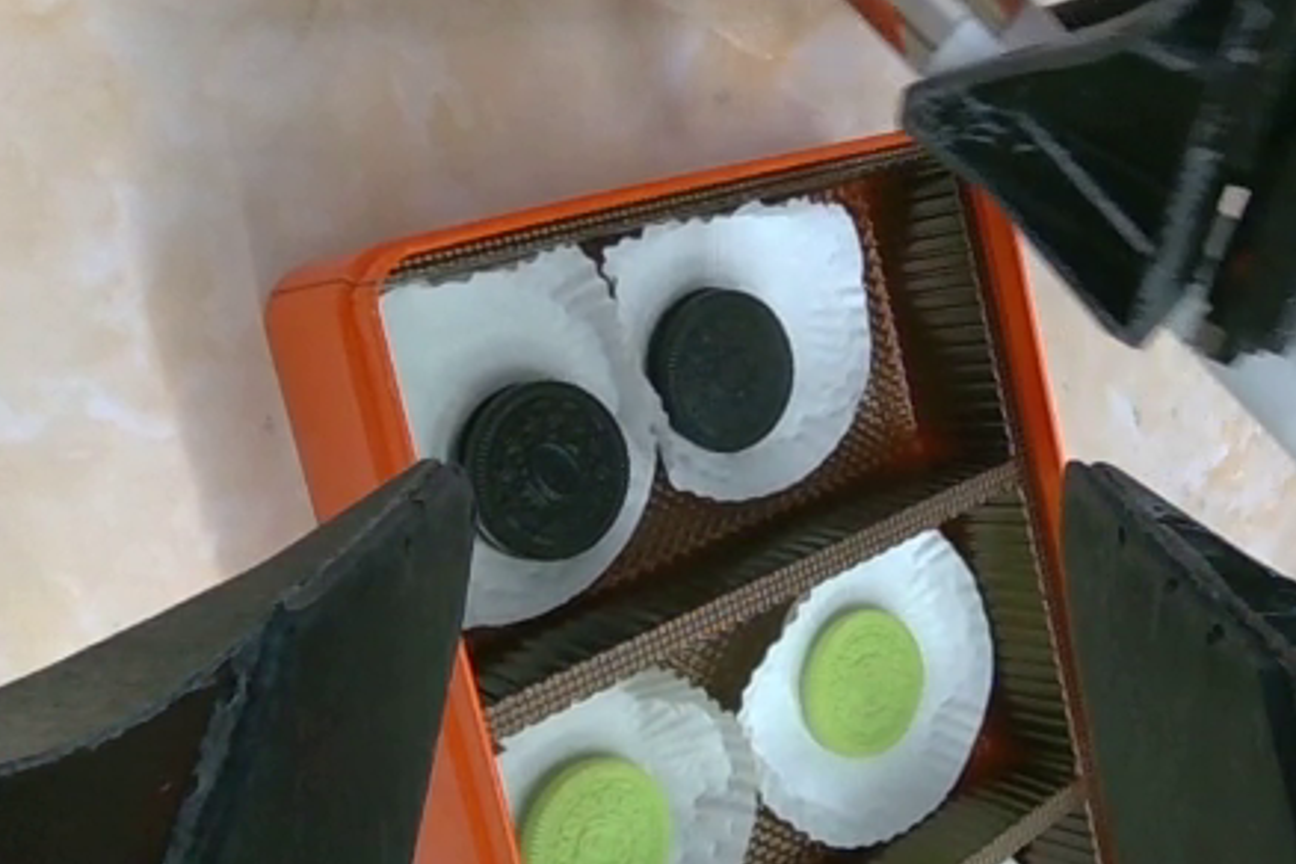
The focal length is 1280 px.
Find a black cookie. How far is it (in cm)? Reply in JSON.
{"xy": [717, 353], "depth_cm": 36.2}
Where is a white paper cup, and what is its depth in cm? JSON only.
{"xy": [649, 723], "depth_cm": 34.4}
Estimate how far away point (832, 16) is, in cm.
41.8
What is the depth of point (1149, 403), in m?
0.512
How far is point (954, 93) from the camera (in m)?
0.275
